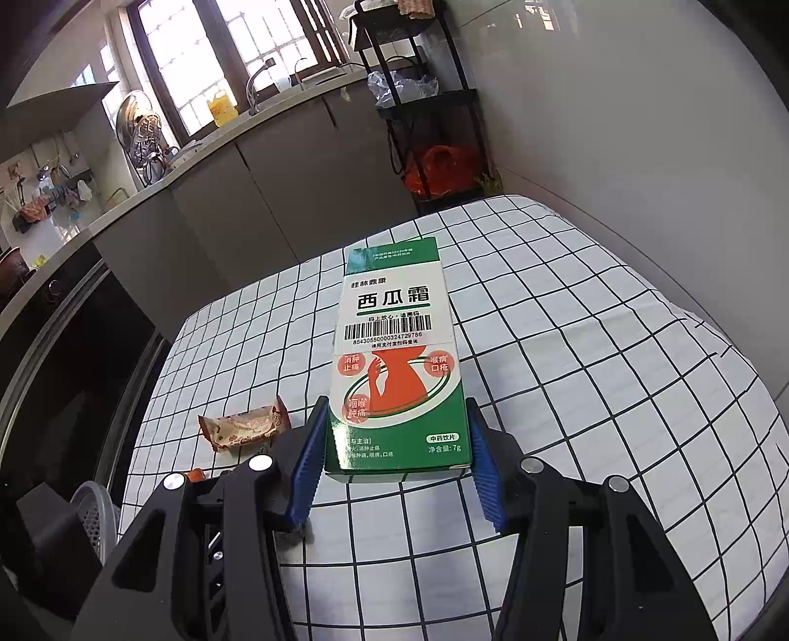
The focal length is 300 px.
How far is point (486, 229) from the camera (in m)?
0.379
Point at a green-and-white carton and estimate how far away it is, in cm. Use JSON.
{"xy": [398, 419], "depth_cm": 10.4}
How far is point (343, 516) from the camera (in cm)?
18.4
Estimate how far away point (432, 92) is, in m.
0.609
